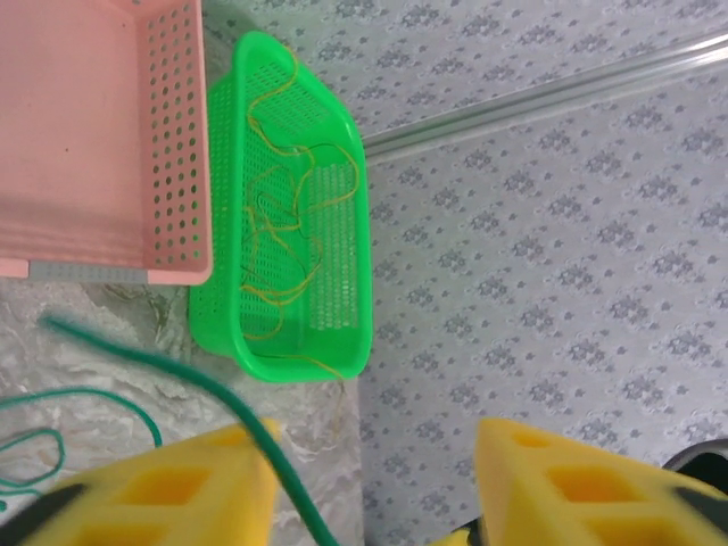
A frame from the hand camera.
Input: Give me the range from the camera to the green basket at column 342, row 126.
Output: About 0.637 m from the camera.
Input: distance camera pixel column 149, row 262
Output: Close to 0.413 m.
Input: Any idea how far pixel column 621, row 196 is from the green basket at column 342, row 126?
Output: About 0.437 m apart.
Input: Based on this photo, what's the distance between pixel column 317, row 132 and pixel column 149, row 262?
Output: About 0.325 m, straight-line.
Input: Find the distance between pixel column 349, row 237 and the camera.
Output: Somewhere near 0.631 m.
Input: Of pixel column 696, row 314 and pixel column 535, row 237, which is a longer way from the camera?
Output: My answer is pixel column 535, row 237.
